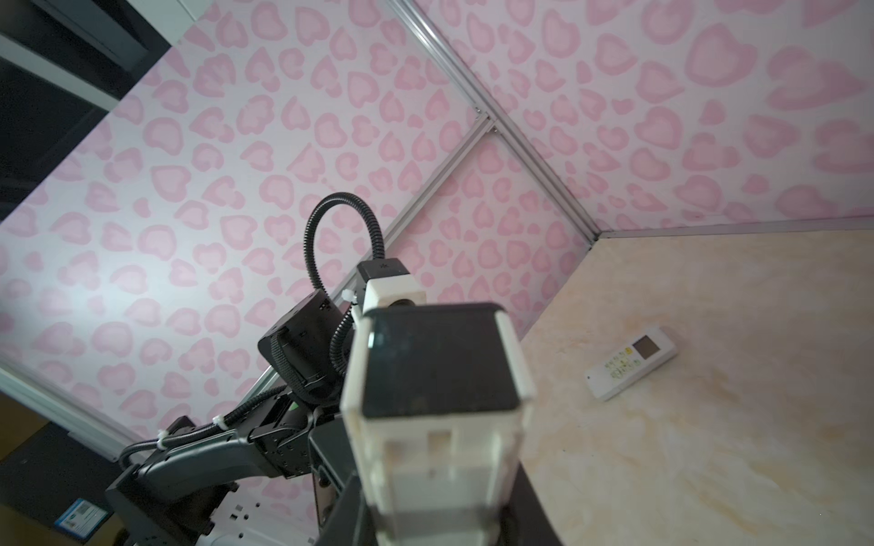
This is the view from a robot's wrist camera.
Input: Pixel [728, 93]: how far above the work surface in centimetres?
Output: approx. 19.4 centimeters
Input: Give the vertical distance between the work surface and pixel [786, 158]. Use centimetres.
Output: approx. 8.5 centimeters
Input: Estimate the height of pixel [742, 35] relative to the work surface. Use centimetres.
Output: approx. 25.0 centimeters
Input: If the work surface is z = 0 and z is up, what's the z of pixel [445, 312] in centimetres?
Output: approx. 39.1 centimeters
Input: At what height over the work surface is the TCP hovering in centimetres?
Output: approx. 35.8 centimeters
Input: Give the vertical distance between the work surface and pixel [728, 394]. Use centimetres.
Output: approx. 0.0 centimeters
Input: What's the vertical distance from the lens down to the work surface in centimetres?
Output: approx. 41.1 centimeters
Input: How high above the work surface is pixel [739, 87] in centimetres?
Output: approx. 19.7 centimeters
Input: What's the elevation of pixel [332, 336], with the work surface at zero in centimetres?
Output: approx. 38.5 centimeters
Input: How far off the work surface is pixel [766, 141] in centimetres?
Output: approx. 11.6 centimeters
